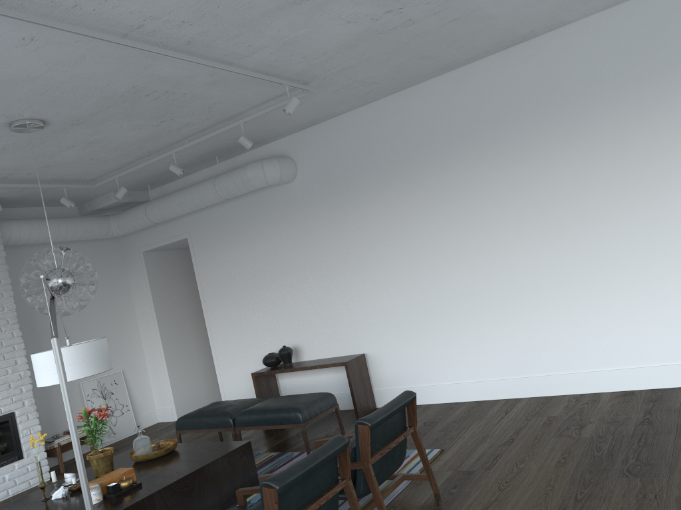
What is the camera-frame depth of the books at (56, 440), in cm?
688.4
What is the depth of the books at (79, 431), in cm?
712.2
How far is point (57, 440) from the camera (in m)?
6.875
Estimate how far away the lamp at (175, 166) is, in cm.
617.5
